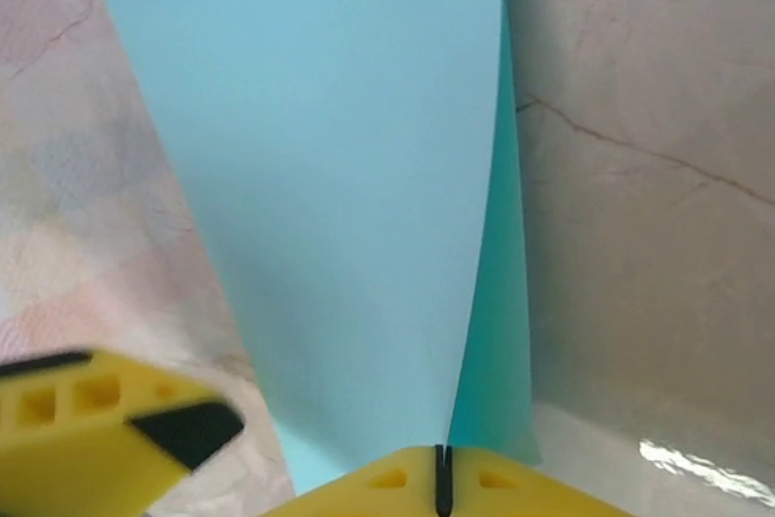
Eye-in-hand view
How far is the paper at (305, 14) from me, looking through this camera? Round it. I'd estimate 9 centimetres.
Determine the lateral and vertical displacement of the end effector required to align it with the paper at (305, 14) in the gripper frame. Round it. Move the gripper 2 centimetres left and 6 centimetres up.
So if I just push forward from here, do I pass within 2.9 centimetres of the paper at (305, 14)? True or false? False
